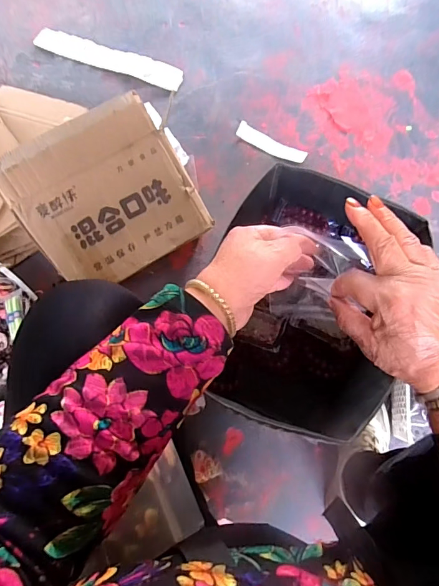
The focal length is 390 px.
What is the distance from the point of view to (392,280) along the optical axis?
29.5cm

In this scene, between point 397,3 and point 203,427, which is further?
point 397,3

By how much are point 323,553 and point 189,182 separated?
581 millimetres

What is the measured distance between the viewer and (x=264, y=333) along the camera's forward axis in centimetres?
74.4

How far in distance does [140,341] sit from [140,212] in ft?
1.463

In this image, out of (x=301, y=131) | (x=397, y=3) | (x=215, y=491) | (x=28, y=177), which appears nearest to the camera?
(x=28, y=177)

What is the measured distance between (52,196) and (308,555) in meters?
0.599

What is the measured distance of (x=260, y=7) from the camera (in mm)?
1057

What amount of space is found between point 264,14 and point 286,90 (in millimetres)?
253

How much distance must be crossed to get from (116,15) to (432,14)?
86.1cm

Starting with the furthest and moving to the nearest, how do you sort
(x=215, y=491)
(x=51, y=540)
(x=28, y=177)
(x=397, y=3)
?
(x=397, y=3) > (x=215, y=491) > (x=28, y=177) > (x=51, y=540)

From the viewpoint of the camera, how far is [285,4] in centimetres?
105.7

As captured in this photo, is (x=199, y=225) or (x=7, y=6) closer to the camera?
(x=199, y=225)

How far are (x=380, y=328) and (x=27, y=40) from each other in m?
1.144

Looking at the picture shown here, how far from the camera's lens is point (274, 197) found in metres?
0.800

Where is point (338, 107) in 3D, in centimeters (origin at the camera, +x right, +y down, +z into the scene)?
(29.5, -45.7, 96.6)

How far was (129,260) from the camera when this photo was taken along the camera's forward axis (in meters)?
0.676

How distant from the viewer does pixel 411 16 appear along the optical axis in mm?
1077

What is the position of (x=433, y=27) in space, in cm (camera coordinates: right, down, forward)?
(58.3, -72.3, 106.8)

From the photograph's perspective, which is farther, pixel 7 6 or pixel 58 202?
pixel 7 6

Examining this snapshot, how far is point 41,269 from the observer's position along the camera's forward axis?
31.07 inches

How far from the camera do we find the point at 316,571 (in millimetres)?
284

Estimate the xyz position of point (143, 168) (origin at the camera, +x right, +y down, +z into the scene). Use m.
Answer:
(-0.132, -0.214, 0.675)
